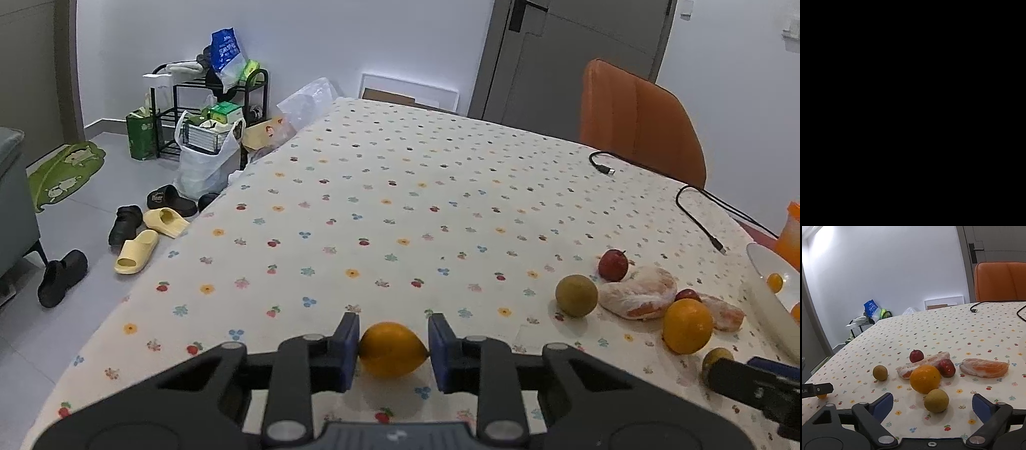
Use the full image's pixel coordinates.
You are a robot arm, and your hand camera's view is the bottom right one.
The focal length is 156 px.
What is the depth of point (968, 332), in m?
0.326
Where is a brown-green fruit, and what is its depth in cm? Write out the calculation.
Location: (936, 400)
Edge pixels: (928, 410), (945, 392)
Apparent size = sqrt((945 - 928)**2 + (410 - 392)**2) = 25 px
Physical size ~ 2.7 cm
Depth = focal length * physical size / apparent size = 156 * 2.7 / 25 = 16.8 cm
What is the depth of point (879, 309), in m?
1.822
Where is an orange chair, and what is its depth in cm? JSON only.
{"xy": [1016, 282], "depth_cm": 58.0}
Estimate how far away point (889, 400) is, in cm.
12.1
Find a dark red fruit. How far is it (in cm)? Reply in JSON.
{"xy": [947, 368], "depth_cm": 20.9}
